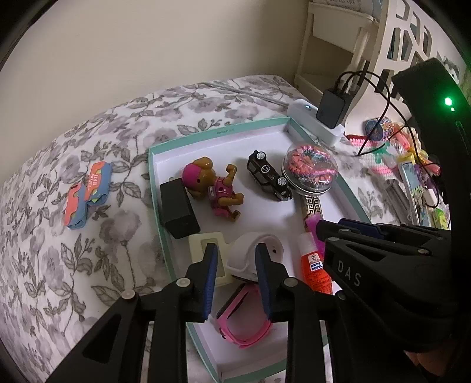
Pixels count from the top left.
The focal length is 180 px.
Claim one: the black toy car sits left of the black rectangular block @ [178, 206]. Claim two: the black toy car sits right of the black rectangular block @ [178, 206]. Which claim is true, the first claim or the second claim?
[A] the second claim
[B] the first claim
=> A
If the image's left-right axis were reversed, which side of the black toy car would the black rectangular block @ [178, 206] be on: right or left?
[A] left
[B] right
=> B
With y growing downward, would a filter keeping objects whose y is greater than the y of the pink plastic wristwatch keep the black toy car?
[A] no
[B] yes
=> A
If the photo were flipped upside down, which of the pink plastic wristwatch or the black toy car would end up nearer the bottom edge?
[A] the black toy car
[B] the pink plastic wristwatch
=> A
